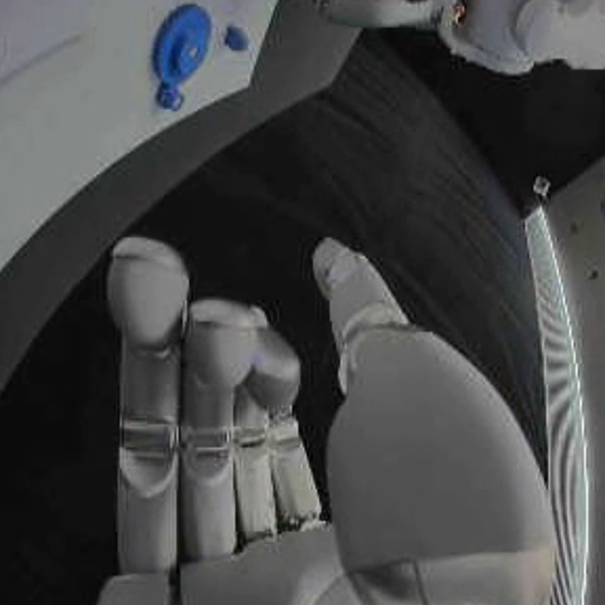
Query: Figure out whether the surface at column 431, row 301 or the surface at column 526, row 322 is nearer the camera.
(A) the surface at column 526, row 322
(B) the surface at column 431, row 301
Result: B
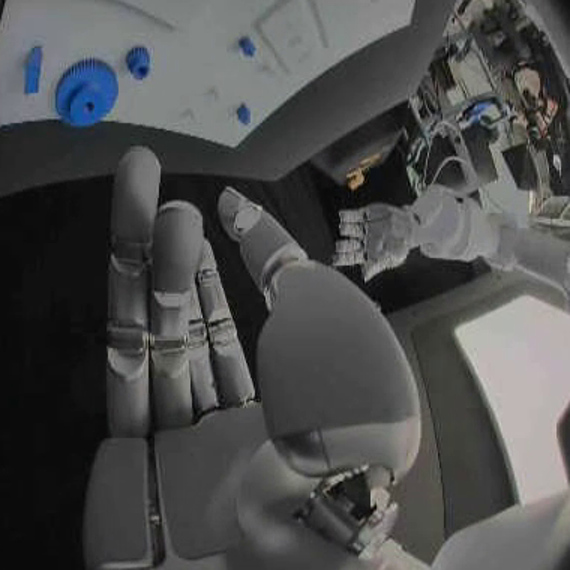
Query: Figure out whether the surface at column 155, row 123 or the surface at column 393, row 119 is nearer the camera.
(A) the surface at column 393, row 119
(B) the surface at column 155, row 123
Result: B
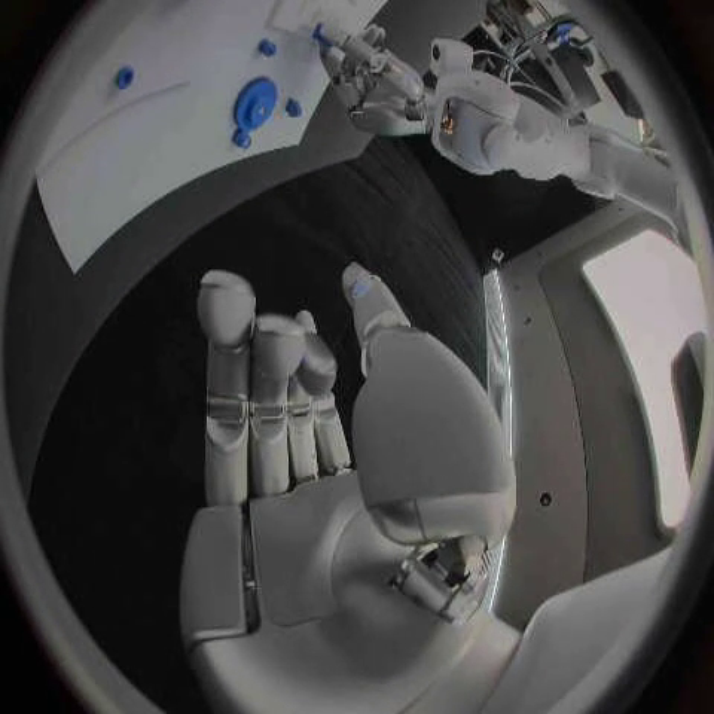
Query: Figure out whether the surface at column 494, row 200 or the surface at column 302, row 237 is nearer the camera.
(A) the surface at column 302, row 237
(B) the surface at column 494, row 200
Result: A
